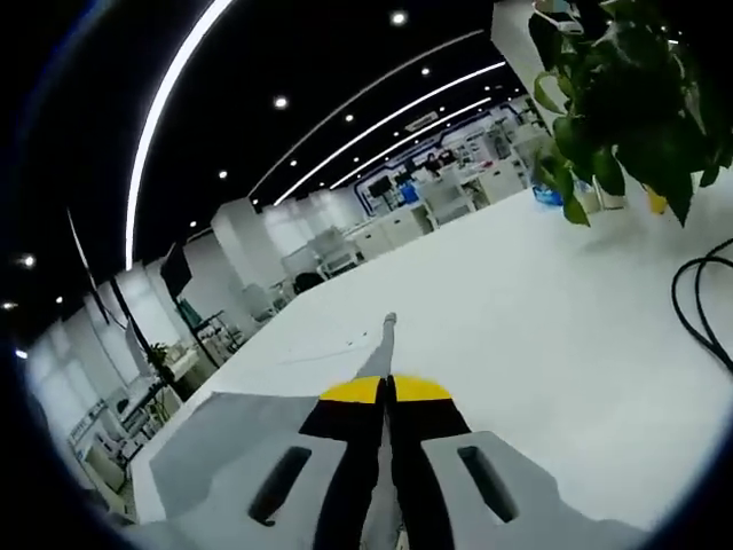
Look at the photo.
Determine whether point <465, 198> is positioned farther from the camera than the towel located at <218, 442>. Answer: Yes.
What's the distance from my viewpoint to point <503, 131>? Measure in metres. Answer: 2.490
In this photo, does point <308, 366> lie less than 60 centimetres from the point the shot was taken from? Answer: Yes.
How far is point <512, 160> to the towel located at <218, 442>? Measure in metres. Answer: 2.700
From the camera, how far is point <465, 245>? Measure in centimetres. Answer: 56.7
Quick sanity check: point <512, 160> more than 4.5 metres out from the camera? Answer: No.
